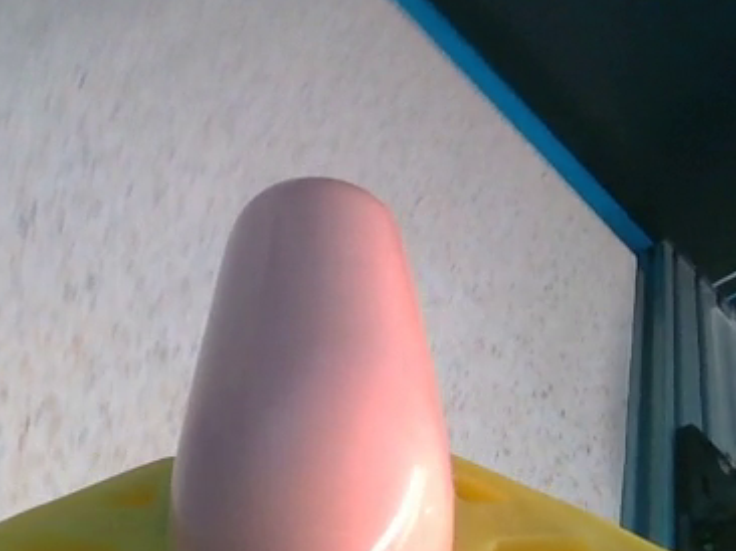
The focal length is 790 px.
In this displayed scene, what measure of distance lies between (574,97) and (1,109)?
49.1 centimetres

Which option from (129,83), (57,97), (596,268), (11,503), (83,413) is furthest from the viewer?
(596,268)

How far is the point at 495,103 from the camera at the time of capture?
639 mm

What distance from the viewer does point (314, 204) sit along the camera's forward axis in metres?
0.083

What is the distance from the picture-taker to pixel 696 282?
0.709 metres

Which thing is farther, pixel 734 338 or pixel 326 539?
pixel 734 338

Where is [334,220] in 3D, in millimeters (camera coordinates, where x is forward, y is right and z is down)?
(81, -4, -6)

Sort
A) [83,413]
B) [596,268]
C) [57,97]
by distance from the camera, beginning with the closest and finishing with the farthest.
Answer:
1. [83,413]
2. [57,97]
3. [596,268]

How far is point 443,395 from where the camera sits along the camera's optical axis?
393mm

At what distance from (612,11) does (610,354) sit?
10.66 inches

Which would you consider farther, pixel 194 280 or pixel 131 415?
pixel 194 280

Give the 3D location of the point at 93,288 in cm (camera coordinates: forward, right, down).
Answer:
(28.3, -10.2, 0.5)

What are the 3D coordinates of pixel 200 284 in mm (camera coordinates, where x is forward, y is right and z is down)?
(320, -70, 4)

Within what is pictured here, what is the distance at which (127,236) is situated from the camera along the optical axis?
12.05 inches

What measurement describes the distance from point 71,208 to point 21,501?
113 millimetres

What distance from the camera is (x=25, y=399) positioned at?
0.247m

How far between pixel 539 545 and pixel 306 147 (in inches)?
14.21

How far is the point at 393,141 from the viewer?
48.1cm

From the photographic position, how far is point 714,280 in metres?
0.715

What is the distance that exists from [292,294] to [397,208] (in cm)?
38.0

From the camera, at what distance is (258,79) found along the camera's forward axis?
417 millimetres

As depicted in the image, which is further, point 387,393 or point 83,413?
point 83,413

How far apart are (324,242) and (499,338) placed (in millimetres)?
386
